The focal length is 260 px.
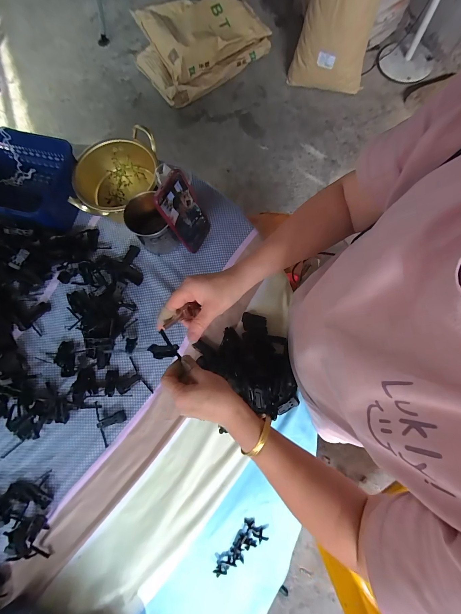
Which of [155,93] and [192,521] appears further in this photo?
[155,93]

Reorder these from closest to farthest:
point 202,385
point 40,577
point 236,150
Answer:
1. point 202,385
2. point 40,577
3. point 236,150

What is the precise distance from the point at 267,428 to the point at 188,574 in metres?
0.338

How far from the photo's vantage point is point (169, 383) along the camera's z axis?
34.5 centimetres

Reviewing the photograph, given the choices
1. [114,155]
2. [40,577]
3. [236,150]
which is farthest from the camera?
[236,150]

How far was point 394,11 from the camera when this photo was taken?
1.706 metres

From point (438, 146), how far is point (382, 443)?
230mm

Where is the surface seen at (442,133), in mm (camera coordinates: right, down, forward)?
(157, -129, 195)

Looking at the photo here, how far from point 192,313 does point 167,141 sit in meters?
1.544

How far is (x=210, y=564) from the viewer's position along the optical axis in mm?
440

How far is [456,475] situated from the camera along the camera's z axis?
15.1cm

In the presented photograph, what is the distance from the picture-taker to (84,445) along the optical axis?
49.3cm

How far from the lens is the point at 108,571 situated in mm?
437

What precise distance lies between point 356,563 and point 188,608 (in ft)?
1.141

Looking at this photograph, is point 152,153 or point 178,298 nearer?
point 178,298

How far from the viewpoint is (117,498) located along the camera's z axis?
18.32 inches

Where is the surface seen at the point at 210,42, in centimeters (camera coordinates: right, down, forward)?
(-12.3, -163.1, 163.9)

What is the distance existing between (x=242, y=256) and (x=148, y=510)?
50.4 cm

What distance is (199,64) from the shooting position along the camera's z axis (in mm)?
1661

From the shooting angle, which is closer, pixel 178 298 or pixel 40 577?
pixel 178 298

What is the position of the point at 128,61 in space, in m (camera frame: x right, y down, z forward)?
(-0.720, -1.738, 1.889)

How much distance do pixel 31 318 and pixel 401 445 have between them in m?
0.641

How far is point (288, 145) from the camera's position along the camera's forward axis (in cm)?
161.8
